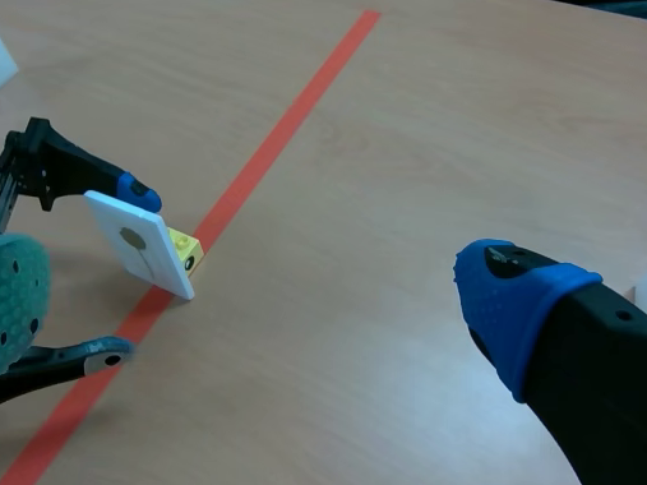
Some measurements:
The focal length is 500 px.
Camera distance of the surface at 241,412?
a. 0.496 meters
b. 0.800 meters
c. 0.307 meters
c.
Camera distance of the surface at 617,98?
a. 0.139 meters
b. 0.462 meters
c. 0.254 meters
b.
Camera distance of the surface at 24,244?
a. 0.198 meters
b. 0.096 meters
b.
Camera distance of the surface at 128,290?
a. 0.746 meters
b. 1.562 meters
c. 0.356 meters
c.
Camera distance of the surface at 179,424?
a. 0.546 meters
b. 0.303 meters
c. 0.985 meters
b.
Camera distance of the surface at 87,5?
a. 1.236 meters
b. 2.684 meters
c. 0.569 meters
c.
